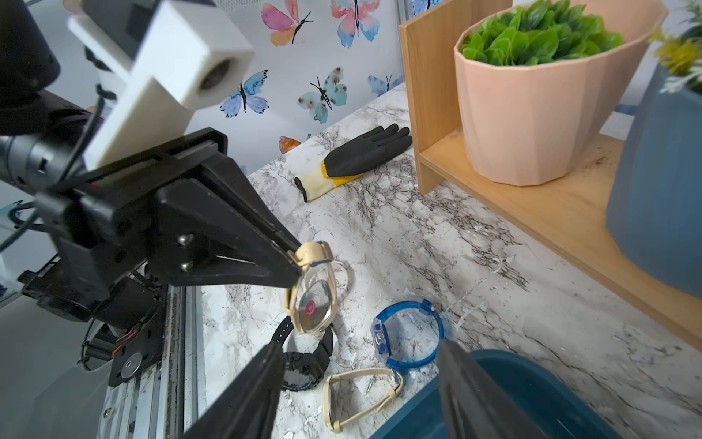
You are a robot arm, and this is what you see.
Prompt: which is closer to the gripper fingertips, the cream watch at (x=314, y=304) or the black watch at (x=304, y=364)?
Response: cream watch

Prompt: What depth direction, closer to the camera or farther from it, takes the blue watch at (x=379, y=335) to the cream watch at (x=314, y=304)?
Response: closer

Prompt: Is the gripper located right or left of the blue watch at (x=379, y=335) in the camera view?
Response: left

